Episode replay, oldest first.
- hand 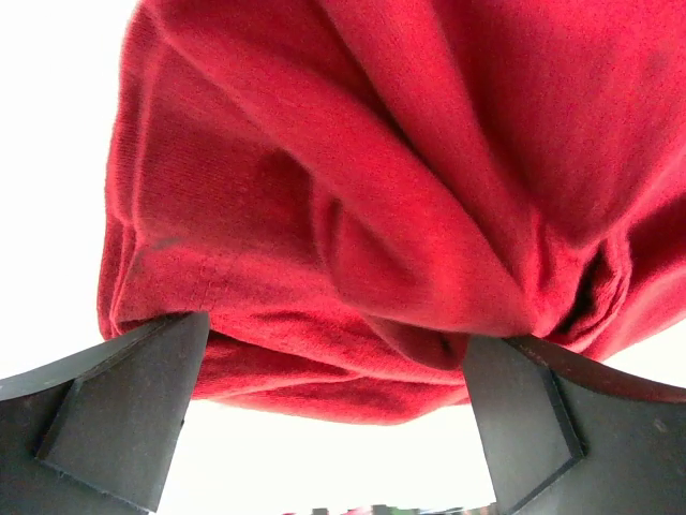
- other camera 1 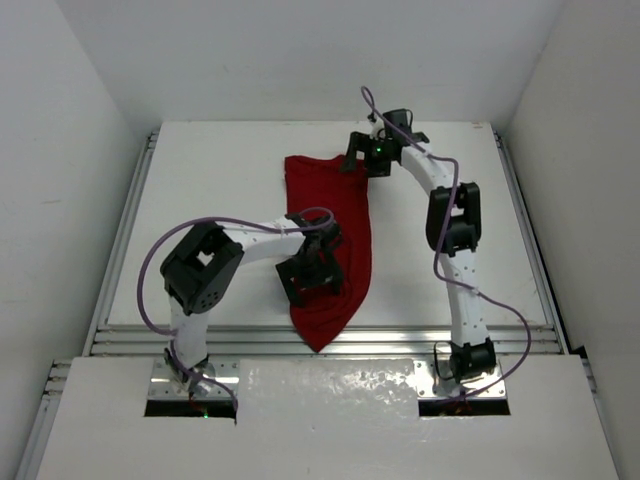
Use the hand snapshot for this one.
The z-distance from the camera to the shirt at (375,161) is 0.090m.
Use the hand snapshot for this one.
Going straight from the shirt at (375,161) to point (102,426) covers 0.080m.
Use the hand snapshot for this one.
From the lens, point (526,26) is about 0.083m away.
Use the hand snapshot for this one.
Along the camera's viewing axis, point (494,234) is 0.103m out.
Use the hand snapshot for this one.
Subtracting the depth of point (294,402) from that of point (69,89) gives -0.077m.
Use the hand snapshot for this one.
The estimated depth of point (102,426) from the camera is 0.087m.
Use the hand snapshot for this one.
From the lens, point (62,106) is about 0.087m away.
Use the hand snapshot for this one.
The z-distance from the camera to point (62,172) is 0.101m.
